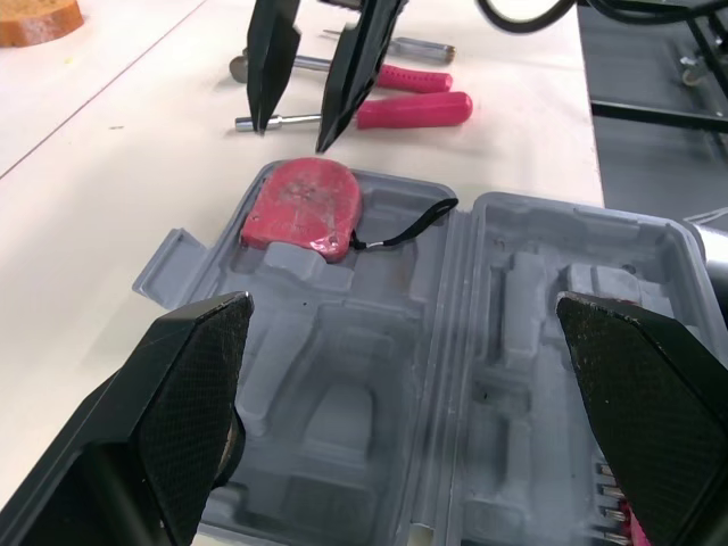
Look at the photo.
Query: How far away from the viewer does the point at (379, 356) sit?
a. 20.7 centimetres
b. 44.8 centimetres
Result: a
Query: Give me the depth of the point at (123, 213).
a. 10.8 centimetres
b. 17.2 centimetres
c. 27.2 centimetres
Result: c
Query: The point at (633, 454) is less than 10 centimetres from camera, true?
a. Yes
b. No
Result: a
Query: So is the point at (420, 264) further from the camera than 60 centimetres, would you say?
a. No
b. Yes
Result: a
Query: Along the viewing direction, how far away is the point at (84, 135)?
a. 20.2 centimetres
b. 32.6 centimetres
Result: b
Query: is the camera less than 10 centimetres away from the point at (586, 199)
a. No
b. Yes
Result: a
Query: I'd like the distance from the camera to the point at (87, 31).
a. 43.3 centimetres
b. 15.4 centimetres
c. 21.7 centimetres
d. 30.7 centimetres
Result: a
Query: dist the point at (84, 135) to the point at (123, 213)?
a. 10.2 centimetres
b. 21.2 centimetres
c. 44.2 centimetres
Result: a
